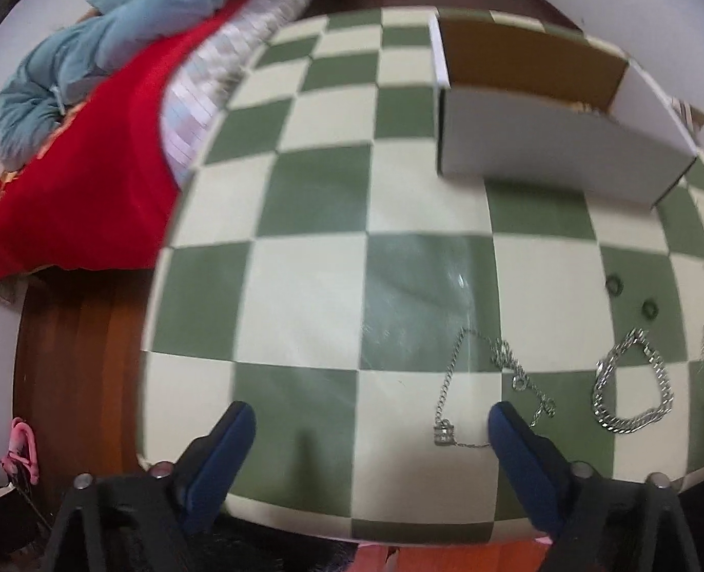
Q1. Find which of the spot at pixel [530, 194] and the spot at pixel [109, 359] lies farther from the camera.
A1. the spot at pixel [109, 359]

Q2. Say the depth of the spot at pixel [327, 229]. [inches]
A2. ~7.6 in

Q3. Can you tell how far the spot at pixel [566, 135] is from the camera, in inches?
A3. ~5.2 in

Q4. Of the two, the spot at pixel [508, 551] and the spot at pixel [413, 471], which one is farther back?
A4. the spot at pixel [508, 551]

